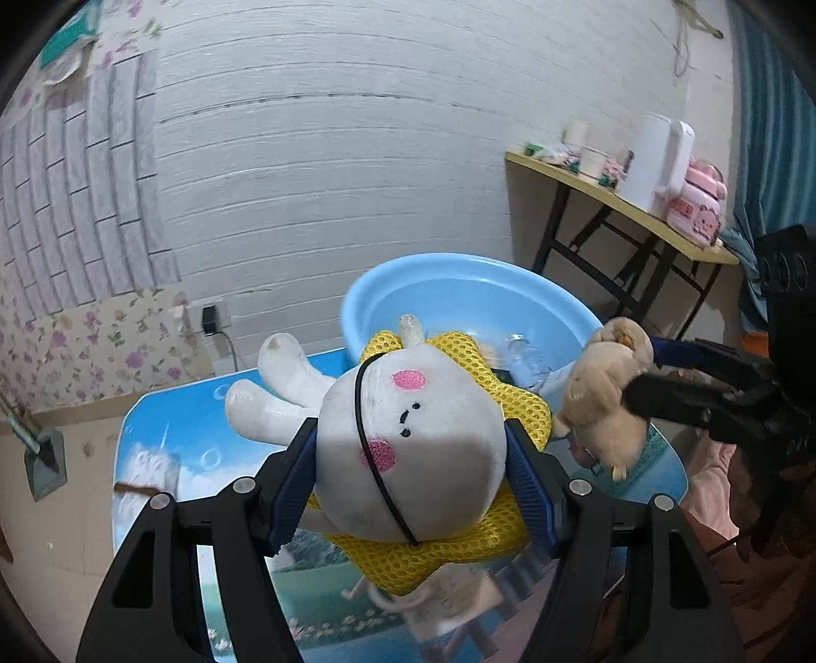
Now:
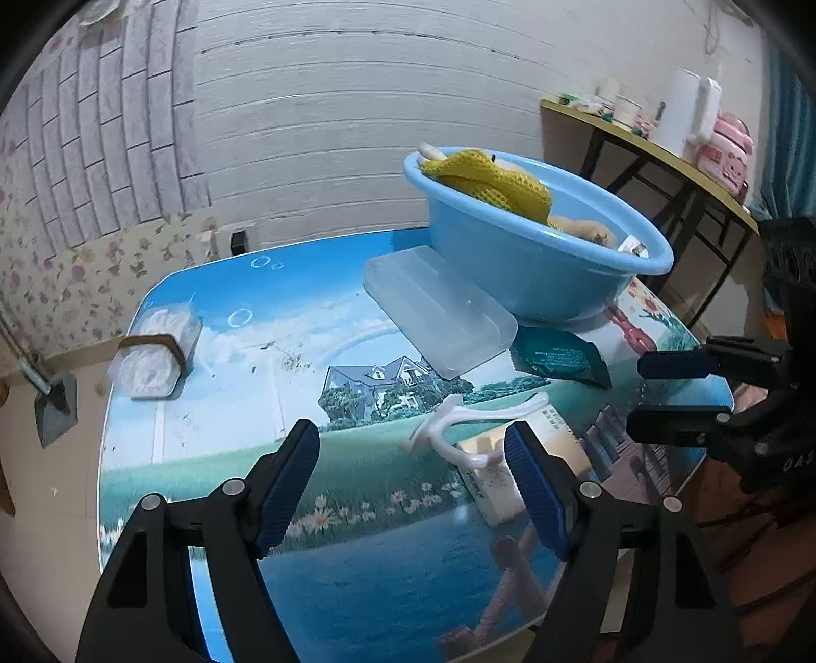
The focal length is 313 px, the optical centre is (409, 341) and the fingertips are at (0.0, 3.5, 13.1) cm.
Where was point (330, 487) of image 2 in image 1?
[299, 612]
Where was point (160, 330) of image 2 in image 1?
[145, 475]
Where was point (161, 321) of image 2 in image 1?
[145, 463]
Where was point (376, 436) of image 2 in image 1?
[329, 576]
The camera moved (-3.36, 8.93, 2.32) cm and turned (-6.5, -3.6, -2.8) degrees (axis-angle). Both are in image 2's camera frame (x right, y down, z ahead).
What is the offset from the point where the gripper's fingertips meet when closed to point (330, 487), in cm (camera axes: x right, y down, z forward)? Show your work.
In image 1: (299, 612)
Lens distortion: too large to triangulate
Depth: about 14.4 cm
Right of the camera: about -4.0 cm
Down from the camera: about 7.5 cm
Offset = (right, down, depth) - fingertips = (-4.0, 7.5, 14.4) - (0.0, 3.5, 13.1) = (-4.0, 4.0, 1.3) cm
Between the fingers? no
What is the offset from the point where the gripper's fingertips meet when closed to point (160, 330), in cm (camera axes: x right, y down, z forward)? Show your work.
In image 1: (145, 475)
Lens distortion: too large to triangulate
Depth: about 17.4 cm
Right of the camera: about -18.1 cm
Down from the camera: about -0.8 cm
Offset = (right, down, depth) - fingertips = (-18.1, -0.8, 17.4) - (0.0, 3.5, 13.1) = (-18.1, -4.3, 4.3) cm
Between the fingers? no
